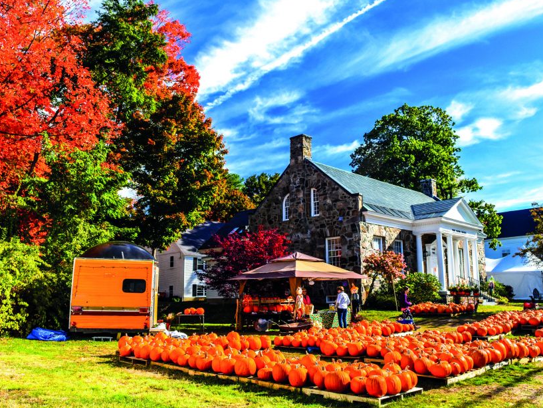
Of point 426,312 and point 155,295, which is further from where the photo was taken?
point 426,312

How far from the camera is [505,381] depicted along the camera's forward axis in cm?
690

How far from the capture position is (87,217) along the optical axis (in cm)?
1617

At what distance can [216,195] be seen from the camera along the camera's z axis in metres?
24.5

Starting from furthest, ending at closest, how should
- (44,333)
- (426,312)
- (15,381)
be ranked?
1. (426,312)
2. (44,333)
3. (15,381)

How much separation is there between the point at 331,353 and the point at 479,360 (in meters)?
2.79

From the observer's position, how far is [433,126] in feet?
130

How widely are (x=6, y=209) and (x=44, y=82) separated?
13.4 ft

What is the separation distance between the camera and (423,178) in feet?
121

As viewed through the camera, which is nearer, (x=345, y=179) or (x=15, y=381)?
(x=15, y=381)

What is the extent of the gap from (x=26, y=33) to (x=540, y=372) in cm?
1633

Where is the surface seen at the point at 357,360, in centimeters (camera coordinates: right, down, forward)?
(155, 279, 854)

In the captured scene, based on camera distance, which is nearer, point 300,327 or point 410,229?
point 300,327

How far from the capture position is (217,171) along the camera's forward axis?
80.4 ft

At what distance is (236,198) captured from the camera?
43.6 meters

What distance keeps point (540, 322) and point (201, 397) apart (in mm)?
9590

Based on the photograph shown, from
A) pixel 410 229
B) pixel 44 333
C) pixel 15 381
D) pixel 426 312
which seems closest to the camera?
pixel 15 381

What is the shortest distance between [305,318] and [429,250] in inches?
528

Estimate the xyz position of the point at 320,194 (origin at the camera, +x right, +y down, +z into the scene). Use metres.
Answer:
(2.43, -0.50, 23.89)

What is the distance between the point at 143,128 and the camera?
73.5ft

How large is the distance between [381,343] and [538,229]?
14.3m

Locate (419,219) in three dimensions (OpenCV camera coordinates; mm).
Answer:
(7747, 799, 24754)

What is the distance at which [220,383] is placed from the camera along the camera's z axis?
282 inches
